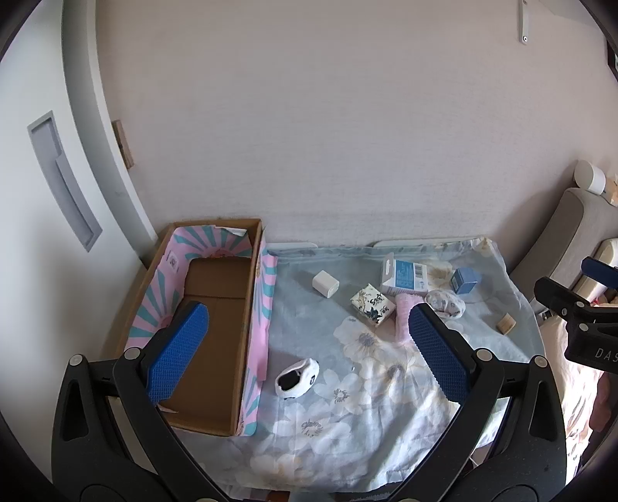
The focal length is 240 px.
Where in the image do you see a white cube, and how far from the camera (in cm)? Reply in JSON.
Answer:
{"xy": [325, 284], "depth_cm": 41.5}

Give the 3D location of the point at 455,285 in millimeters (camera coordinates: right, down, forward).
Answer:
(302, 69, 414)

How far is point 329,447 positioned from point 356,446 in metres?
0.037

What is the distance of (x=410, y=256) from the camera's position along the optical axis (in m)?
0.483

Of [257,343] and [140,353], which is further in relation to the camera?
[257,343]

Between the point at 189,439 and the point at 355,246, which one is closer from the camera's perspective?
the point at 189,439

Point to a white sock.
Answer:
[297, 379]

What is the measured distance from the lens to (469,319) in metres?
0.368

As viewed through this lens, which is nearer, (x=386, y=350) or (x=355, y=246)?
(x=386, y=350)

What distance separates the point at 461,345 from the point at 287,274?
39.9 centimetres

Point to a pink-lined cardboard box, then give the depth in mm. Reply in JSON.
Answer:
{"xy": [216, 309], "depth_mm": 399}

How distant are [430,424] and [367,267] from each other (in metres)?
0.318

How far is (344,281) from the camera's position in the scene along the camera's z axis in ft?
1.445

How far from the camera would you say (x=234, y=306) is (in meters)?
0.406

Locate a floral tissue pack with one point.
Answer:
[373,305]

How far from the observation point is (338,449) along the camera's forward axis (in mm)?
235

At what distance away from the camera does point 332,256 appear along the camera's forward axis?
0.484 m

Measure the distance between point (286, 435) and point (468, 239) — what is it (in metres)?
0.558

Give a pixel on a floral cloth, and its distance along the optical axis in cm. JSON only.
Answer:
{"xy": [348, 386], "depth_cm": 30.4}

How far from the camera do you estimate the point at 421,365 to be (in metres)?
0.317

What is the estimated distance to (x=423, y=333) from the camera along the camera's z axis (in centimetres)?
8.8

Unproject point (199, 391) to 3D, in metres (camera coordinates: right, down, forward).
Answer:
(-0.164, 0.213, 0.289)
